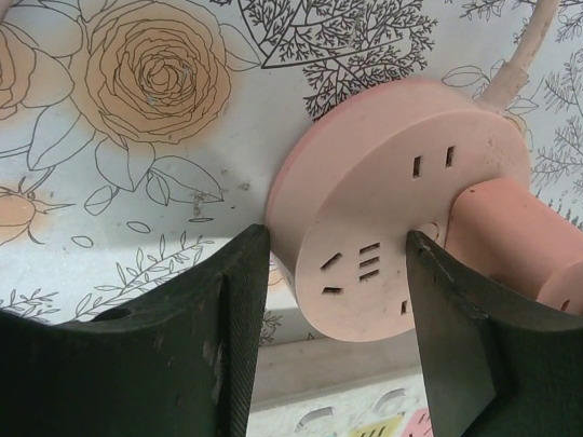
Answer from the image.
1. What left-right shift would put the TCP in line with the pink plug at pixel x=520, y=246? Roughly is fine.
53 mm right
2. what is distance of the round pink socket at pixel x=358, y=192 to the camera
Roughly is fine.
Approx. 127 mm
